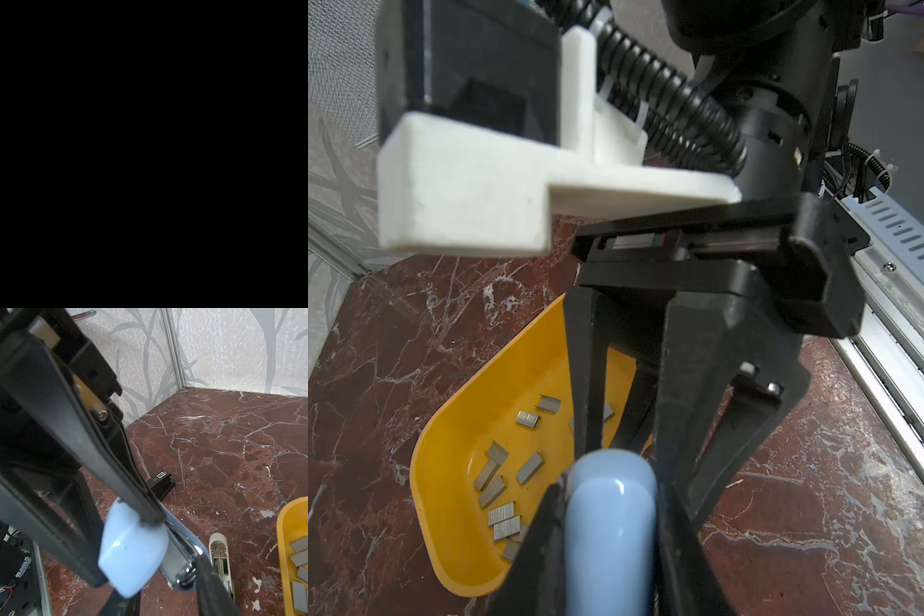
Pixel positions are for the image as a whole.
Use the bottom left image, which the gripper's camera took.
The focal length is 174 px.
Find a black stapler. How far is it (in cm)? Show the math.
Pixel: (161, 482)
Edge pixels: (156, 475), (168, 492)
Apparent size = √((168 - 156)² + (492 - 475)²) = 21 px
Physical size ≈ 4.5 cm
Depth = focal length · physical size / apparent size = 174 · 4.5 / 21 = 37.3 cm
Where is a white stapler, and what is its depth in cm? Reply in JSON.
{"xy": [218, 555], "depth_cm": 21.2}
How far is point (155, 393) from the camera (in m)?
0.780
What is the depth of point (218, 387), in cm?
70.5
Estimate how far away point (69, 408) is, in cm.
6.4
